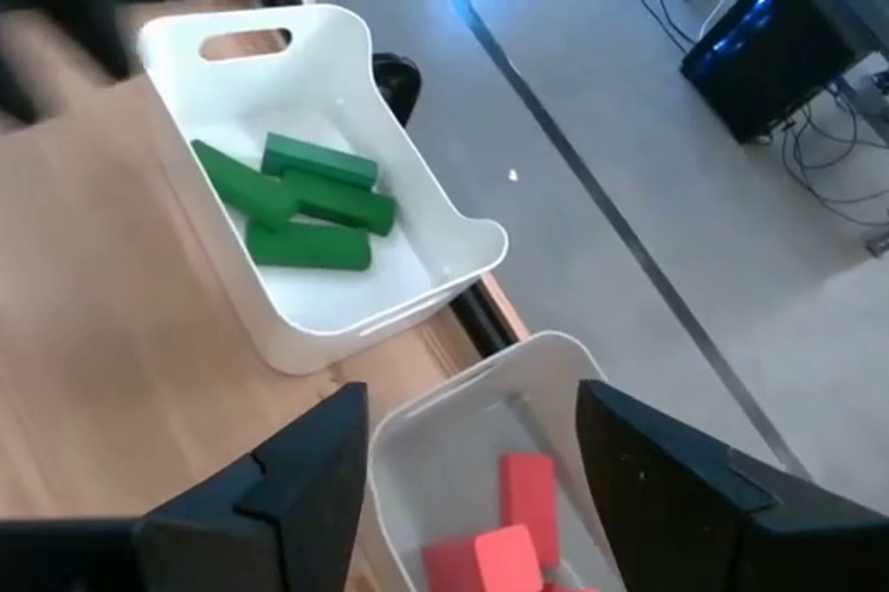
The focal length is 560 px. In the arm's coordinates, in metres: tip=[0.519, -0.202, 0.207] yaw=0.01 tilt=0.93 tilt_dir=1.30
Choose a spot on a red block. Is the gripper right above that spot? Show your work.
Red block: at (482, 568)
Spot straight below the gripper: (301, 538)
Gap right in the image ≈ 0.071 m
Gap up in the image ≈ -0.017 m
Image right, in the arm's axes = (cos(yaw), sin(yaw)) = (cos(0.01), sin(0.01)) = (1.000, 0.010)
Image up, in the arm's axes = (-sin(yaw), cos(yaw)) = (-0.010, 1.000)
Move = gap right × image right + gap up × image up = 0.071 × (1.000, 0.010) + (-0.017) × (-0.010, 1.000) = (0.071, -0.016) m
Goal = tip + move = (0.519, -0.202) + (0.071, -0.016) = (0.590, -0.218) m
Distance to move = √(0.071² + (-0.016)²) = 0.073 m
Lined up (within 0.02 m)? 0.073 ≥ 0.02, so no
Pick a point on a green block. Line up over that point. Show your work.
Green block: at (297, 154)
Spot straight below the gripper: (301, 538)
Gap right in the image ≈ -0.033 m
Gap up in the image ≈ 0.216 m
Image right, in the arm's axes = (cos(yaw), sin(yaw)) = (cos(0.01), sin(0.01)) = (1.000, 0.010)
Image up, in the arm's axes = (-sin(yaw), cos(yaw)) = (-0.010, 1.000)
Move = gap right × image right + gap up × image up = -0.033 × (1.000, 0.010) + 0.216 × (-0.010, 1.000) = (-0.035, 0.216) m
Goal = tip + move = (0.519, -0.202) + (-0.035, 0.216) = (0.484, 0.014) m
Distance to move = √((-0.035)² + 0.216²) = 0.219 m
Lined up to begin with (within 0.02 m)? 0.219 ≥ 0.02, so no
